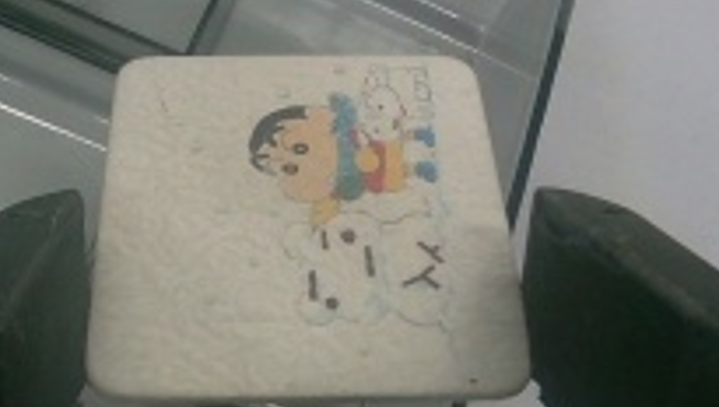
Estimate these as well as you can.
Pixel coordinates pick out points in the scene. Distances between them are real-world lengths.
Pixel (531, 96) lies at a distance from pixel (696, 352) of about 7.8 centimeters.
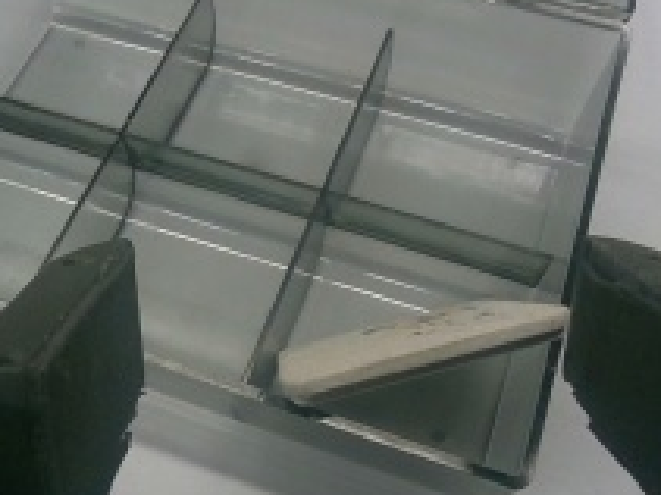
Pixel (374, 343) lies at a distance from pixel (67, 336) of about 7.7 centimeters.
